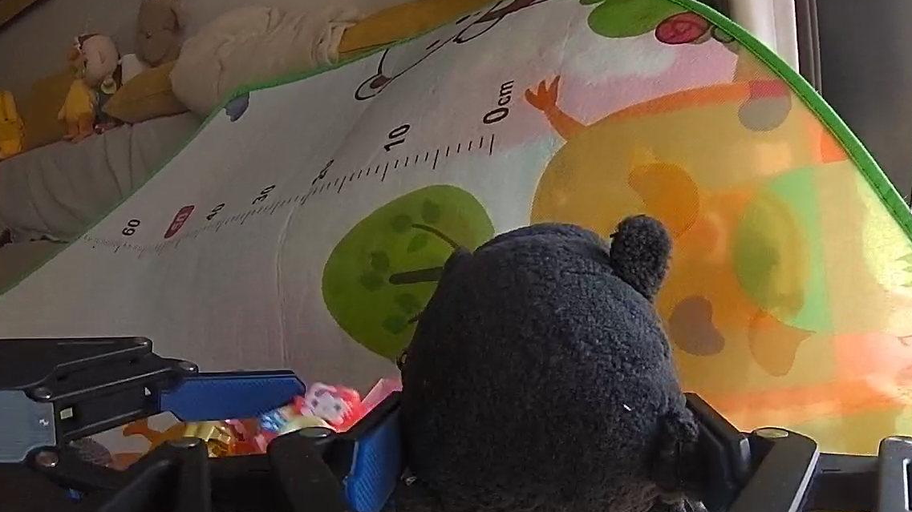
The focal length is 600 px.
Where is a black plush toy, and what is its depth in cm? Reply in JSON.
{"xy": [548, 420], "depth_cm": 11.0}
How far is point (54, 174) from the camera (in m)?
1.29
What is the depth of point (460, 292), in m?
0.12
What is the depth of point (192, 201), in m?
0.70
